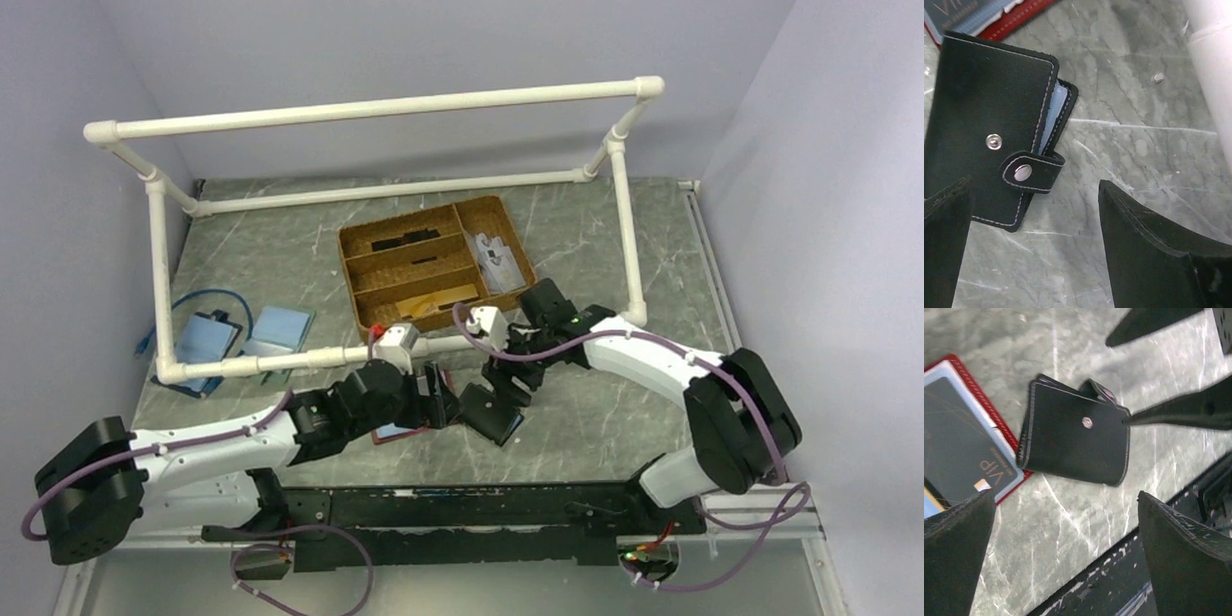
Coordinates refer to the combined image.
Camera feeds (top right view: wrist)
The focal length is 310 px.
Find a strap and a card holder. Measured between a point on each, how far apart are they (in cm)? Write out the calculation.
Strap: at (1032, 171), depth ≈ 16.1 cm
Card holder: at (984, 130), depth ≈ 17.3 cm
Gap in the image plane ≈ 3.5 cm
Depth gap = 17.3 - 16.1 = 1.2 cm
Straight-line distance = √(gap in the image plane² + depth gap²) = √(3.5² + 1.2²) = 3.7 cm
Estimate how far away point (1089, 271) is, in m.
0.205
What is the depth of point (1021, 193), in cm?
17.9
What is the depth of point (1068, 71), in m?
0.181
